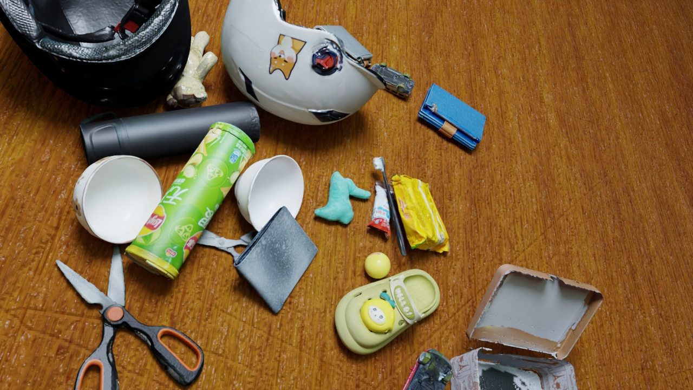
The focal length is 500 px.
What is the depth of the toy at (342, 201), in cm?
80.7
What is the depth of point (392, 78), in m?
0.952
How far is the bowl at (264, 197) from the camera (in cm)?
72.9
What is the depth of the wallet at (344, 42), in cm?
93.4
